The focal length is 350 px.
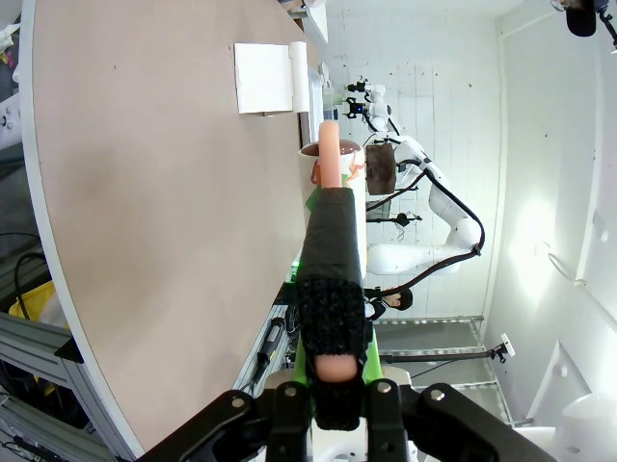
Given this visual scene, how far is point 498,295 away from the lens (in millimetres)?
3651

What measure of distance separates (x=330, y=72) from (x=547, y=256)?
298.7cm

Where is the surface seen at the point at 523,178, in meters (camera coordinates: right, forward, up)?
(2.131, 2.994, 0.573)

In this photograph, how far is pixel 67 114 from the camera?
171 millimetres

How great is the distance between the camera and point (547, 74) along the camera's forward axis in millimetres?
2277

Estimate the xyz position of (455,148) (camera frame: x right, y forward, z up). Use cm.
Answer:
(167.2, 368.5, 100.2)

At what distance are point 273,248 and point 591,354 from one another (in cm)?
244.2

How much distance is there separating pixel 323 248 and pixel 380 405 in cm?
4.9

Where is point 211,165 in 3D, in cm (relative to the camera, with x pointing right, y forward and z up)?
(-11.1, 38.3, 8.1)

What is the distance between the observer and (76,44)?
0.545 feet

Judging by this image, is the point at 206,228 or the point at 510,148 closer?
the point at 206,228

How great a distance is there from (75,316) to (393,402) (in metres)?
0.197

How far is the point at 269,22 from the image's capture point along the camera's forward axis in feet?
1.953

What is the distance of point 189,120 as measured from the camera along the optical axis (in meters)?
0.327

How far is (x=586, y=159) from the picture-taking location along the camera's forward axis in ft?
6.233

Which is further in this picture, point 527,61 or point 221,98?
point 527,61

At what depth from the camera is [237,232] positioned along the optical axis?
465 millimetres

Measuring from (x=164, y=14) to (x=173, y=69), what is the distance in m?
0.056

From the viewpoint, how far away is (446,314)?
432.3cm

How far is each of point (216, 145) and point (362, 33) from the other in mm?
3856

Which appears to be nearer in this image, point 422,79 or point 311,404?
point 311,404

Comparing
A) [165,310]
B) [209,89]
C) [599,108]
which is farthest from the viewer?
[599,108]

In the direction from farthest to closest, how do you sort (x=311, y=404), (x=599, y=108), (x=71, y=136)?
(x=599, y=108)
(x=71, y=136)
(x=311, y=404)
